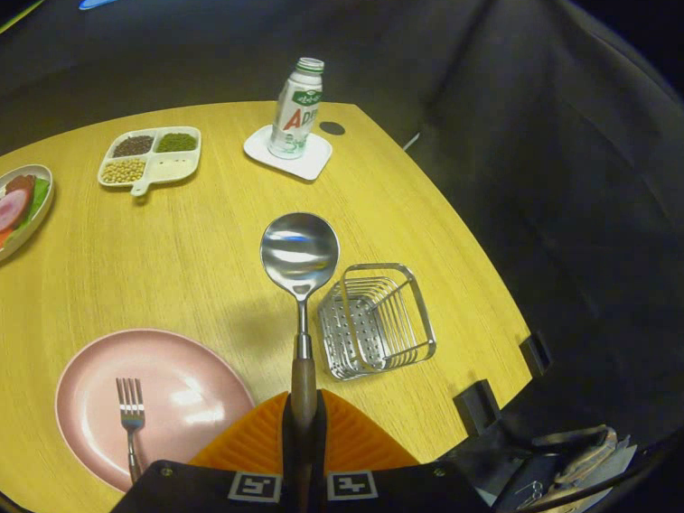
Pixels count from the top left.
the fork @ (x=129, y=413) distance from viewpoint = 0.18 m
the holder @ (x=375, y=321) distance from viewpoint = 0.33 m
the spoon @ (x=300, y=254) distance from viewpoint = 0.16 m
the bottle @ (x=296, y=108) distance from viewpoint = 0.38 m
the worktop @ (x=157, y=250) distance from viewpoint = 0.30 m
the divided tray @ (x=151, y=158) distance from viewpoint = 0.36 m
